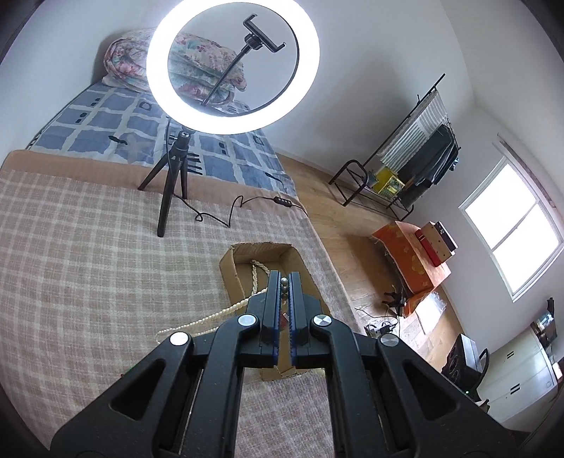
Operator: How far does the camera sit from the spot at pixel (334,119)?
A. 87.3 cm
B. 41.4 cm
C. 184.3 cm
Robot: C
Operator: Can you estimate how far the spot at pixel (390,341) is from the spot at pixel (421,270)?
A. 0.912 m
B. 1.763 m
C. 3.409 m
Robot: B
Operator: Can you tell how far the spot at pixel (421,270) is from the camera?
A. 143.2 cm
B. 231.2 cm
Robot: A
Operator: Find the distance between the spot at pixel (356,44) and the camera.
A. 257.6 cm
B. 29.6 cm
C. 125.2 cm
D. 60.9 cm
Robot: C
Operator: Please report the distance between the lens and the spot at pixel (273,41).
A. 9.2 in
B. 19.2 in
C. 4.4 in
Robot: A
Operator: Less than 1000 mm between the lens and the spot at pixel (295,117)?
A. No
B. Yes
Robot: A
